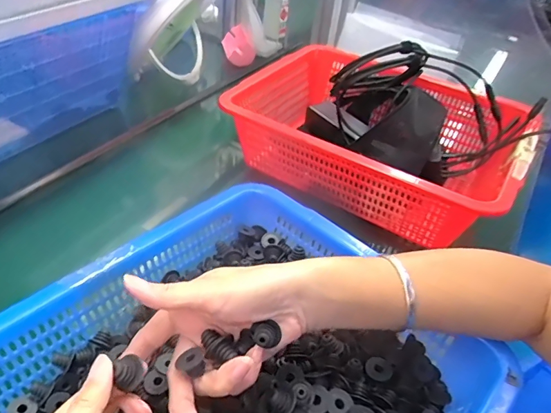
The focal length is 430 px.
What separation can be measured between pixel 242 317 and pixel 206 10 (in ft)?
3.423

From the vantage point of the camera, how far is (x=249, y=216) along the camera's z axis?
18.42 inches

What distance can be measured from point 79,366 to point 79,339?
0.073 feet

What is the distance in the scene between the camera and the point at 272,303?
0.284 meters

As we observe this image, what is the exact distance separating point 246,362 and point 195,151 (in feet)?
2.637

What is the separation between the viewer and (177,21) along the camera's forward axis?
87.9 centimetres

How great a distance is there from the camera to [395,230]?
1.962ft

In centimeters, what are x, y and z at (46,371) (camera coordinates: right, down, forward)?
(-19.2, 13.8, 35.2)

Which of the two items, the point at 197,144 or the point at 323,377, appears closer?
the point at 323,377

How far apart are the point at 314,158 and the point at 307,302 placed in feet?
1.018

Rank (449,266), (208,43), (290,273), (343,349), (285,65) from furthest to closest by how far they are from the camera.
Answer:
(208,43) → (285,65) → (343,349) → (449,266) → (290,273)

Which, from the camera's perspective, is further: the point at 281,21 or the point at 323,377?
the point at 281,21

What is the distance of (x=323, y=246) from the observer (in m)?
0.434

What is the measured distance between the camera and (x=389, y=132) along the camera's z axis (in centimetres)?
61.7

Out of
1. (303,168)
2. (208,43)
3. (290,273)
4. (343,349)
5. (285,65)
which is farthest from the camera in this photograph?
(208,43)

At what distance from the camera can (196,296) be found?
10.78 inches

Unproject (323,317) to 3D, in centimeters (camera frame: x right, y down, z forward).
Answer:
(3.4, 7.9, 31.4)

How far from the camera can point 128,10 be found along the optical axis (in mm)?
658

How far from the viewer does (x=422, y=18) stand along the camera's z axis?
64.04 inches

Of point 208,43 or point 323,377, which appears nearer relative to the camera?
point 323,377

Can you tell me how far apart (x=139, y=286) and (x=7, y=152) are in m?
0.498

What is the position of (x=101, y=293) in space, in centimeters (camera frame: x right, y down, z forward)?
(-15.2, 7.7, 37.2)

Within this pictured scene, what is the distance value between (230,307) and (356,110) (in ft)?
2.101
